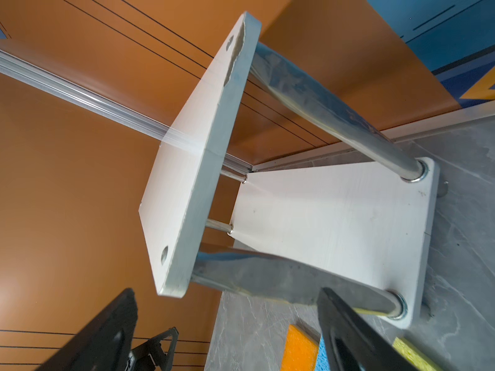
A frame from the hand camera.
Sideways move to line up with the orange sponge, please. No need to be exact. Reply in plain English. That's 14 cm right.
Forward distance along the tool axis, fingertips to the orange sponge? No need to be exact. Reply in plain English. 14 cm ahead.
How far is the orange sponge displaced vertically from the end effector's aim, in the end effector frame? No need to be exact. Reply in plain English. Moving 35 cm down aligns it.
